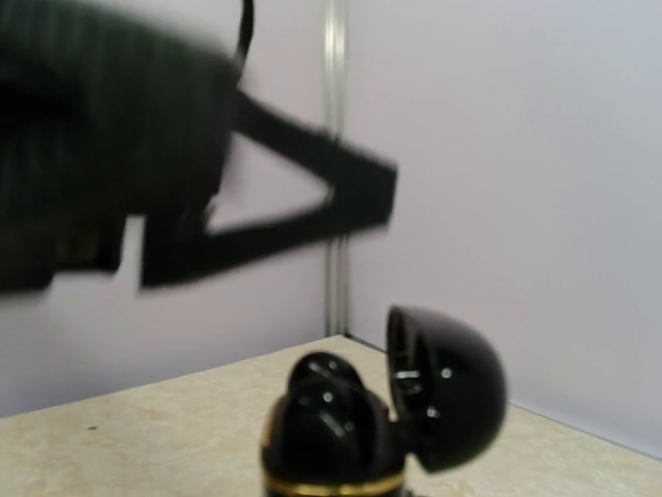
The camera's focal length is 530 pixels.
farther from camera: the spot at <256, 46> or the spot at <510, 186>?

spot at <256, 46>

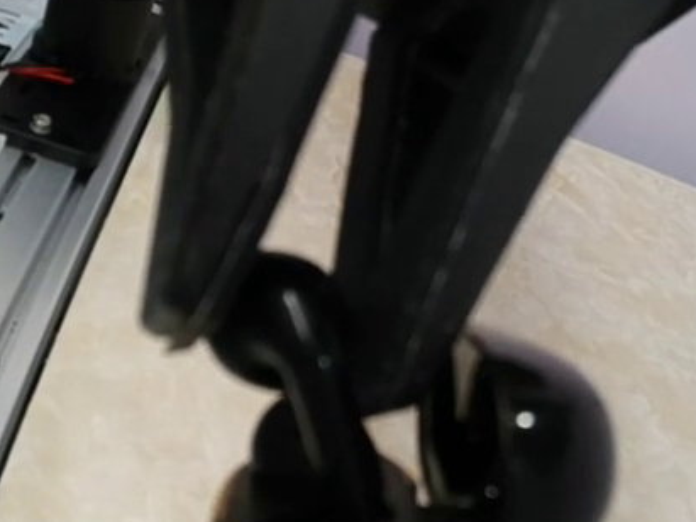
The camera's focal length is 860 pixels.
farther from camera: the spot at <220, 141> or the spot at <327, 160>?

spot at <327, 160>

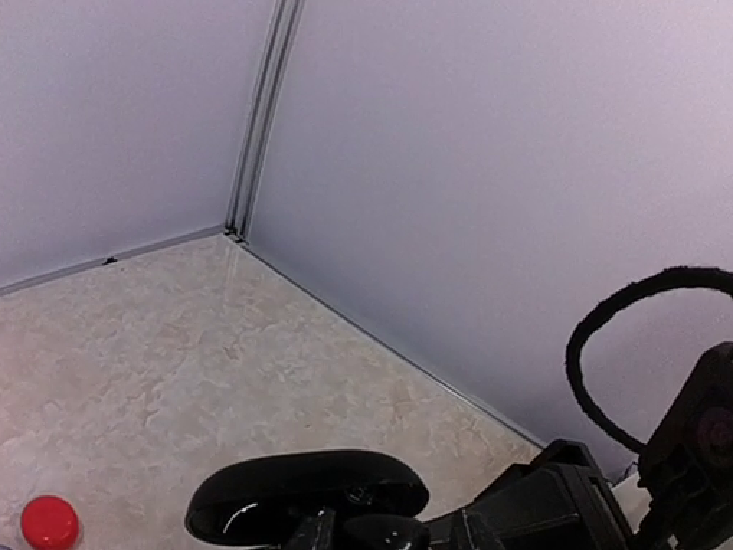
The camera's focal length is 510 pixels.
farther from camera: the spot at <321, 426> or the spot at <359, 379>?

spot at <359, 379>

